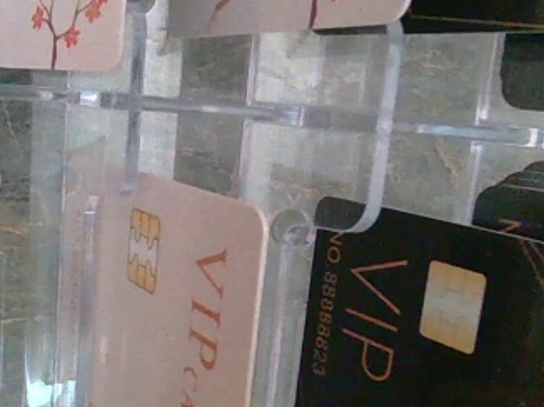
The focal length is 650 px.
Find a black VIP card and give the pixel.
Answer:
[478, 367]

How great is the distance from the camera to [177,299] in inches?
3.52

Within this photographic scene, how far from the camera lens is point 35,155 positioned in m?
0.132

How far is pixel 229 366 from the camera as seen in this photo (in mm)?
82

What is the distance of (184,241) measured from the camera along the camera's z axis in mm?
88

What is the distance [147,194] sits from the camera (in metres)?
0.094

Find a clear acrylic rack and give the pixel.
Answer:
(10, 251)

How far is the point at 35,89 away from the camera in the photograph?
130mm

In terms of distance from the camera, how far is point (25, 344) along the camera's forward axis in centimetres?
13.8

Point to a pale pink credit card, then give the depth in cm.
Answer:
[186, 317], 8.8 cm
